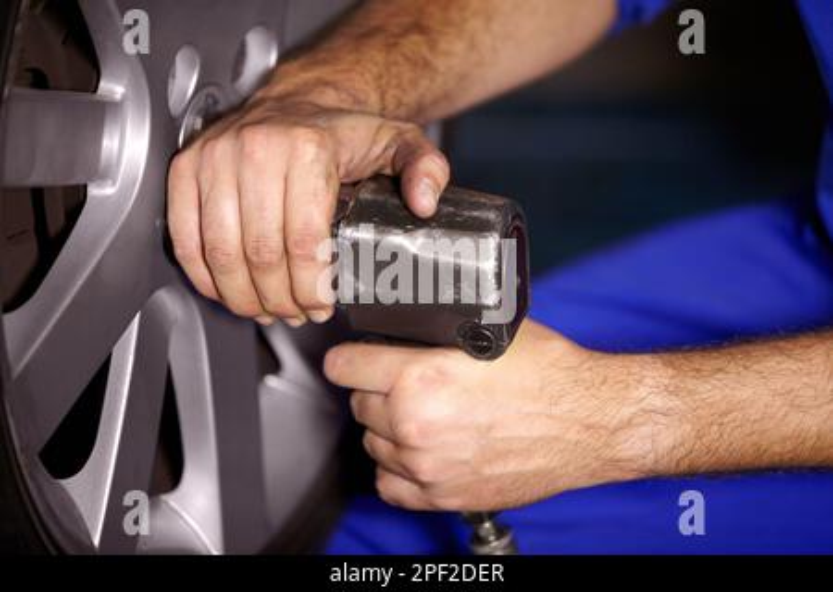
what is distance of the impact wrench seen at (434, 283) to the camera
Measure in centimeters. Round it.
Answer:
80 cm
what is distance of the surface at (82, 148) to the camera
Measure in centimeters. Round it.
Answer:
86 cm
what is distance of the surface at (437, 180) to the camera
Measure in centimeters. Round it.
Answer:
82 cm
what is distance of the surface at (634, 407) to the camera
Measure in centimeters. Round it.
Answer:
92 cm
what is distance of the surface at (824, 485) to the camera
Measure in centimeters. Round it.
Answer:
110 cm
